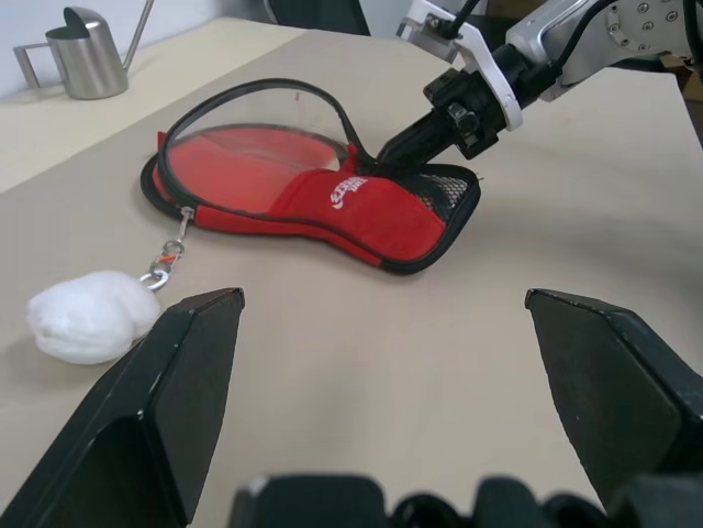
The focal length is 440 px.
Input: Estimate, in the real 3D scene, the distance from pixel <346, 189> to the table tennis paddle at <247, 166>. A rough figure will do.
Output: around 10 centimeters
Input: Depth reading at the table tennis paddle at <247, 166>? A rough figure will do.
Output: around 38 centimeters
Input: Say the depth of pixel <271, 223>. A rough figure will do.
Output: around 31 centimeters
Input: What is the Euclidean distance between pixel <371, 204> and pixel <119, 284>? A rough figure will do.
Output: around 17 centimeters
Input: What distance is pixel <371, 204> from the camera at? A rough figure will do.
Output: around 32 centimeters
